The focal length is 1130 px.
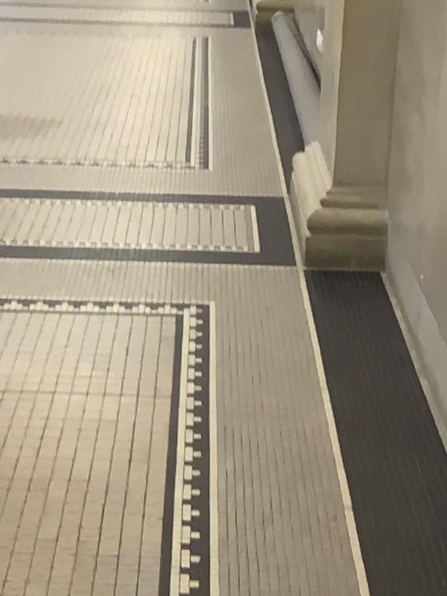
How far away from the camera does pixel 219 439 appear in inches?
112

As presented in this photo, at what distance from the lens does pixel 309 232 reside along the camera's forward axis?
4093 millimetres

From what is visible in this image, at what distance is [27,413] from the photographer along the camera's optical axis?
2908 mm

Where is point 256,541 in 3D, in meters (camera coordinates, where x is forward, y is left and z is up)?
(2.50, -0.07, -0.51)

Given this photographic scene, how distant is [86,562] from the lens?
2.40m

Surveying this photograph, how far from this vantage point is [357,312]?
11.7 feet

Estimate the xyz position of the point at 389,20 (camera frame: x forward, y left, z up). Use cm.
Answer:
(361, -54, 90)

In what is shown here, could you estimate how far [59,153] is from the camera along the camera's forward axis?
15.8 feet

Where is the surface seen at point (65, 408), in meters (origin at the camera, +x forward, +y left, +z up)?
(2.94, 0.40, -0.28)

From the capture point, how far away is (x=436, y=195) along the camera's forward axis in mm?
3050

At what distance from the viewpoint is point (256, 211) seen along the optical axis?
4.25 meters

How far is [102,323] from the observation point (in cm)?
340
